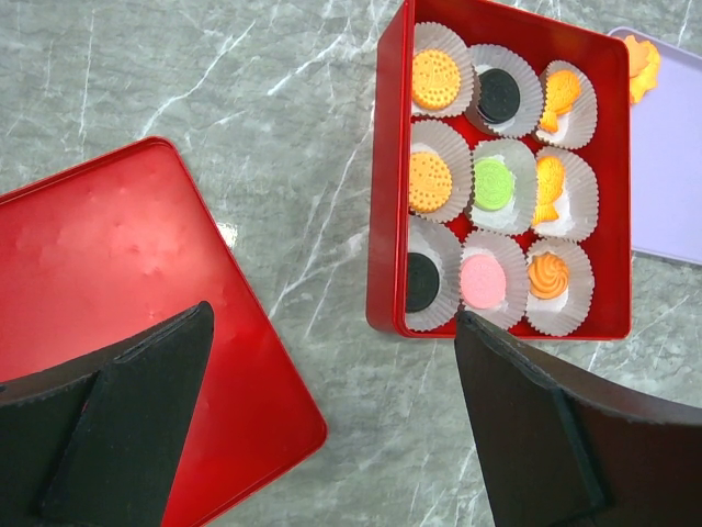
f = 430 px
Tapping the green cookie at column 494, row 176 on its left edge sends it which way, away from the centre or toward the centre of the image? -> Away from the centre.
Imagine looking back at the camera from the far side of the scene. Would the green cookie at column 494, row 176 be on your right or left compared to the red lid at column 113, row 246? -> Left.
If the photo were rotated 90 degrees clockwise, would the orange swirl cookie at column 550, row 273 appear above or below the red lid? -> Below.
